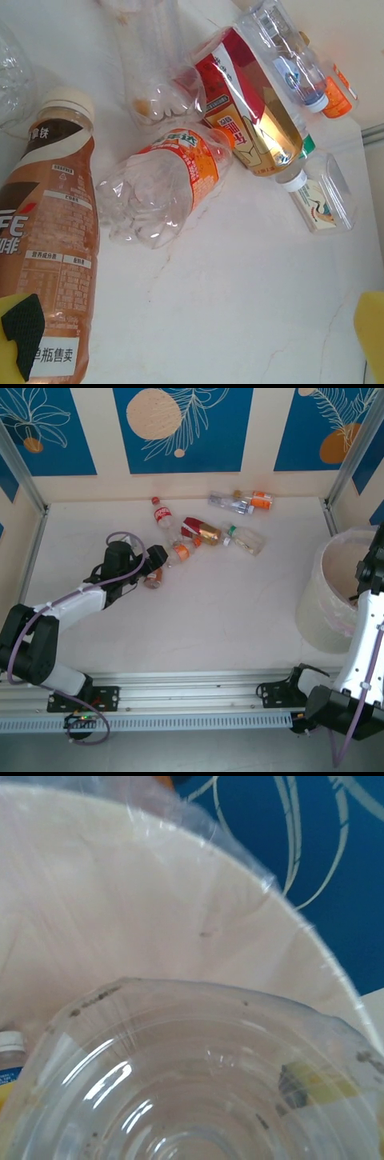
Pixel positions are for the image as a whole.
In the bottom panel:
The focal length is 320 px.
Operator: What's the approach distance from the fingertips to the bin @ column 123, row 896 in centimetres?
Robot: 10.3 centimetres.
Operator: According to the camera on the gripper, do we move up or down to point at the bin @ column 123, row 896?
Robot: Up.
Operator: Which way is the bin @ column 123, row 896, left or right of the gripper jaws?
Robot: Left.
